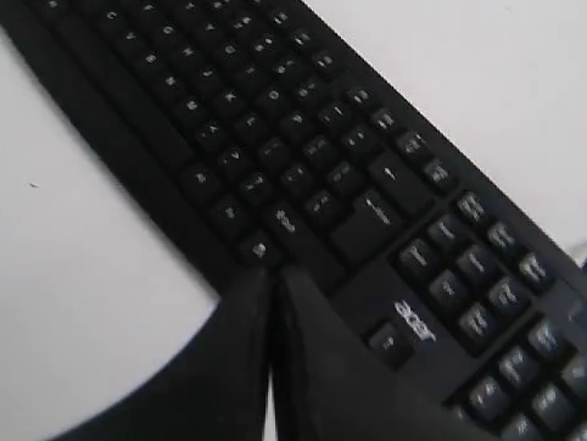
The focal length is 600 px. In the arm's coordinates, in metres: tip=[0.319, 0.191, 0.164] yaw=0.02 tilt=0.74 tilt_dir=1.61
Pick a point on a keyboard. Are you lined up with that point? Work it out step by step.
Keyboard: pixel (269, 151)
Where the gripper would land, going straight down: (264, 383)
Error right in the picture ≈ 0.001 m
Error up in the picture ≈ 0.114 m
Picture right, in the arm's axes = (cos(yaw), sin(yaw)) = (cos(0.02), sin(0.02)) = (1.000, 0.020)
Picture up, in the arm's axes = (-sin(yaw), cos(yaw)) = (-0.020, 1.000)
Move = error right * picture right + error up * picture up = 0.001 * (1.000, 0.020) + 0.114 * (-0.020, 1.000) = (-0.001, 0.114) m
New position = tip + move = (0.319, 0.191) + (-0.001, 0.114) = (0.318, 0.305) m
Length of the move = sqrt((-0.001)^2 + 0.114^2) = 0.114 m
Lined up (within 0.02 m)? 0.114 >= 0.02, so no
